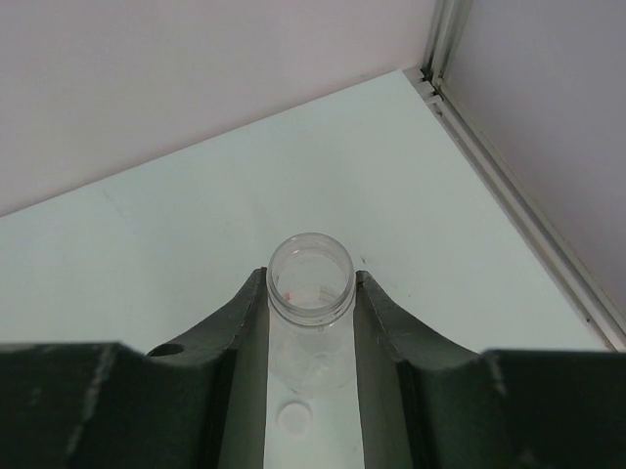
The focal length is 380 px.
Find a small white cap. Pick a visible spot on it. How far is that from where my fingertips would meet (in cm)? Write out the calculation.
Where the fingertips would meet: at (314, 280), depth ≈ 14.9 cm
Small white cap: at (294, 415), depth ≈ 35.9 cm
Ahead = object depth − fingertip depth = 35.9 − 14.9 = 21.0 cm
Right of the fingertips ≈ -2.0 cm
Down from the fingertips ≈ 15.2 cm
Total distance = √(ahead² + right² + down²) = √(21.0² + (-2.0)² + 15.2²) = 26.0 cm
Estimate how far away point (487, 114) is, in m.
0.499
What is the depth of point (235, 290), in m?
0.415
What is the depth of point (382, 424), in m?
0.084
